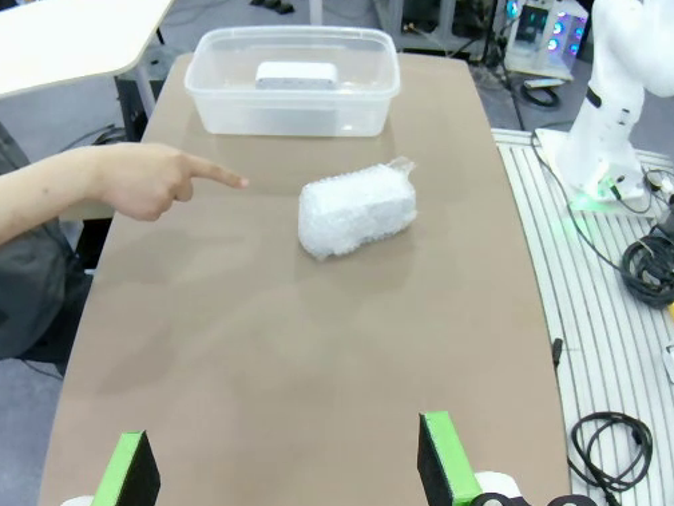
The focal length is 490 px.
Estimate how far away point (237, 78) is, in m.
0.845
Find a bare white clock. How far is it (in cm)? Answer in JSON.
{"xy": [296, 75], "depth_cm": 72.8}
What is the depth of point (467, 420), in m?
0.505
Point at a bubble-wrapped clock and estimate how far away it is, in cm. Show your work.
Location: (356, 210)
Opposite edges: (298, 226), (415, 194)
Size in the image = √((415 - 298)² + (226 - 194)²) = 121 px
Physical size ≈ 15.4 cm
Depth = focal length × physical size / size in the image = 490 × 15.4 / 121 = 62.4 cm
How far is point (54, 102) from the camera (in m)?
2.432
